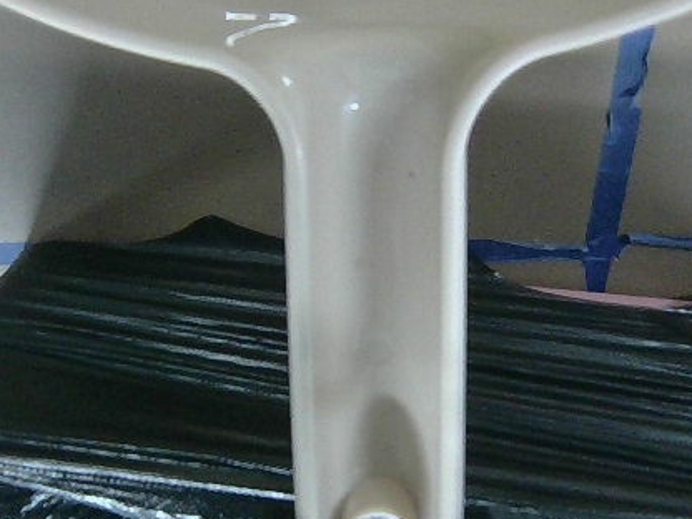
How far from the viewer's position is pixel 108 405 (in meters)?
0.196

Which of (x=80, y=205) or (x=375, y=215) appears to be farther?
(x=80, y=205)

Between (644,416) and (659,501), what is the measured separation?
0.027 m

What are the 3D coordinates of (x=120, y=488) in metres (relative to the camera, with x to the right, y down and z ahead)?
(-0.054, 0.055, 0.184)

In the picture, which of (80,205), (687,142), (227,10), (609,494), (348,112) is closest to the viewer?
(348,112)

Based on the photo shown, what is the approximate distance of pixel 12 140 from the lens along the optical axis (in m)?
0.248

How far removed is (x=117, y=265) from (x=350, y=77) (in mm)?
152

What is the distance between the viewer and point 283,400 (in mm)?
203

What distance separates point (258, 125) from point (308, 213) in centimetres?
12.3

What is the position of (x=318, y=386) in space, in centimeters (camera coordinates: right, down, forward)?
(-0.5, 2.2, 13.2)

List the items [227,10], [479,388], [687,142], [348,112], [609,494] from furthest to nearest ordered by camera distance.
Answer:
[687,142], [479,388], [609,494], [227,10], [348,112]

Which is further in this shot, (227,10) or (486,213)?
(486,213)

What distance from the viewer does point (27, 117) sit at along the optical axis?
9.57 inches

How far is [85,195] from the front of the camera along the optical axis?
259mm

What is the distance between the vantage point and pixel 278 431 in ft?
0.638

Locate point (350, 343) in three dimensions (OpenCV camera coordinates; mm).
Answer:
(1, 14, 130)

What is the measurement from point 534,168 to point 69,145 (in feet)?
0.491

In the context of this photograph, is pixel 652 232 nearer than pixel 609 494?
No

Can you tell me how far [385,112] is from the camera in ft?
0.398

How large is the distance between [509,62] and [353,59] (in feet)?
0.078

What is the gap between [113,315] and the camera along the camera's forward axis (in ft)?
0.736

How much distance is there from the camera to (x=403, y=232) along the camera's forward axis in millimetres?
124
